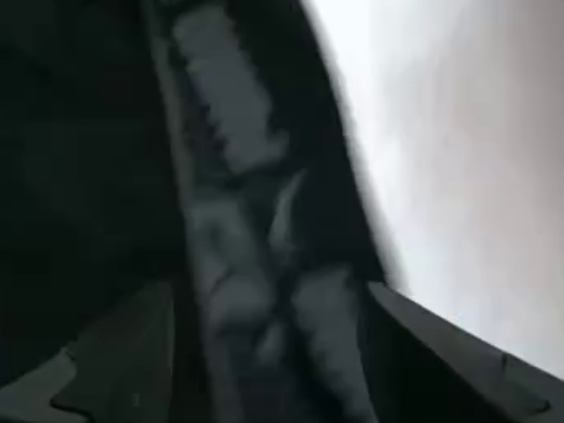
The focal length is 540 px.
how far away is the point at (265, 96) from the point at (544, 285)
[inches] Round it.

Estimated: 6 in.

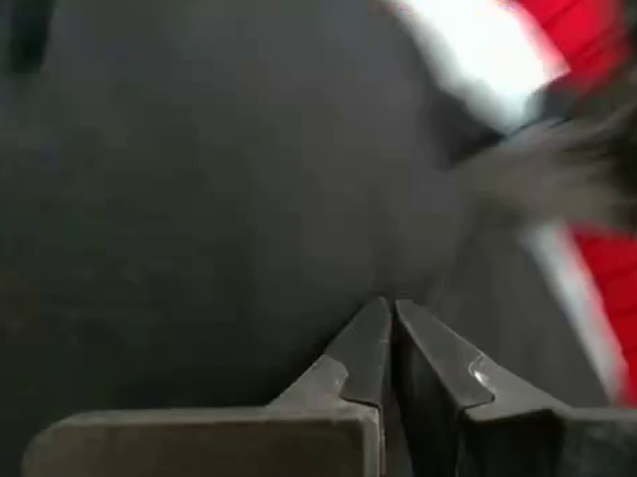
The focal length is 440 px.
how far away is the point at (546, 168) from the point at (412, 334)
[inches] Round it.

Estimated: 5 in.

